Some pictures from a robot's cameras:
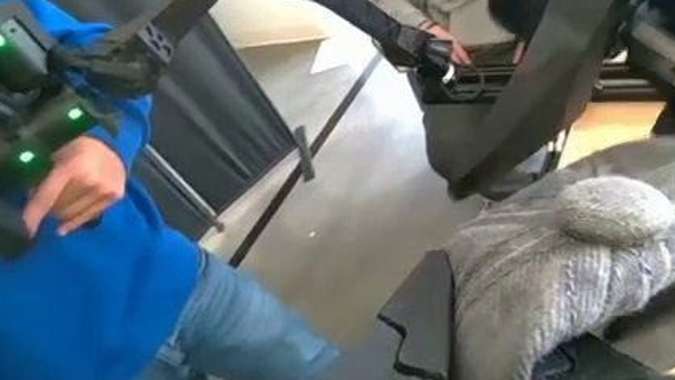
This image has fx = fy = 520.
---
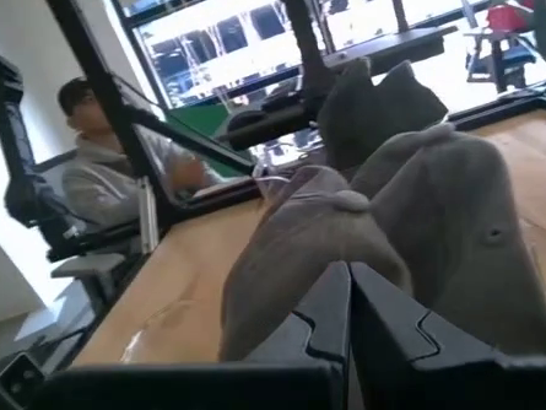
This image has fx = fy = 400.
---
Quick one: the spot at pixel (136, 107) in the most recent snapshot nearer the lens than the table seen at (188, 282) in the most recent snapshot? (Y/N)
N
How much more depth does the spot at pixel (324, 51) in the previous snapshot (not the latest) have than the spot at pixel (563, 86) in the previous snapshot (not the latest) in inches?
approximately 132.7 inches
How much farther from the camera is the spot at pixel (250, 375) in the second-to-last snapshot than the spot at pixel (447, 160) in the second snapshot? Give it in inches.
33.0 inches
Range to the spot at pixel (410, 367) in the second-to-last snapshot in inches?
approximately 2.4 inches
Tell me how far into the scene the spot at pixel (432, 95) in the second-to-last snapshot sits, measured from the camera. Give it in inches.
approximately 37.5 inches
